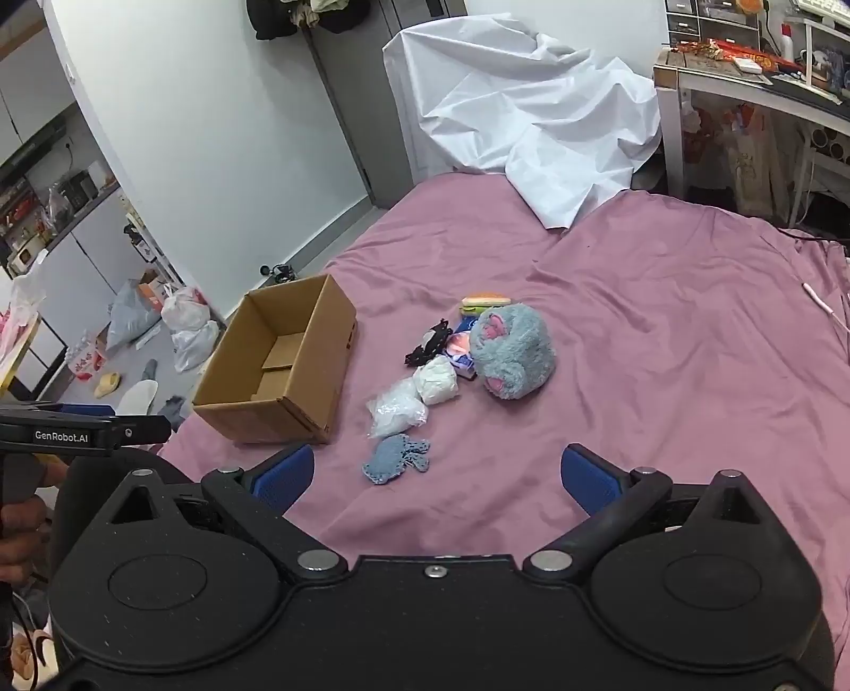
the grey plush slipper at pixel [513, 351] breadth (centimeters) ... 8.0
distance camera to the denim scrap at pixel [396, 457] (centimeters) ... 37.4
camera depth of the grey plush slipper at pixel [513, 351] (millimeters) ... 360
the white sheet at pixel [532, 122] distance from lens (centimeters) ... 71.7
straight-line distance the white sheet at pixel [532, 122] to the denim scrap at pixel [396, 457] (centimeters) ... 71.5
